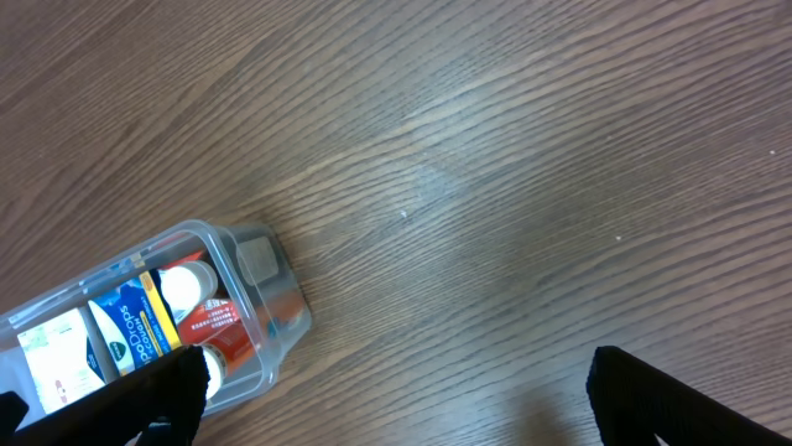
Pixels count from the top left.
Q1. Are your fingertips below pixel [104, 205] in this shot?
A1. yes

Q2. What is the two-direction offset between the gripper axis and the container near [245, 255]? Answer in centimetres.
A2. 11.4 centimeters left, 8.1 centimeters down

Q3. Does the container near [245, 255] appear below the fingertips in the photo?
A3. no

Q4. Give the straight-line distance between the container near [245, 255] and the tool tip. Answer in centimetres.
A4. 24.1 centimeters

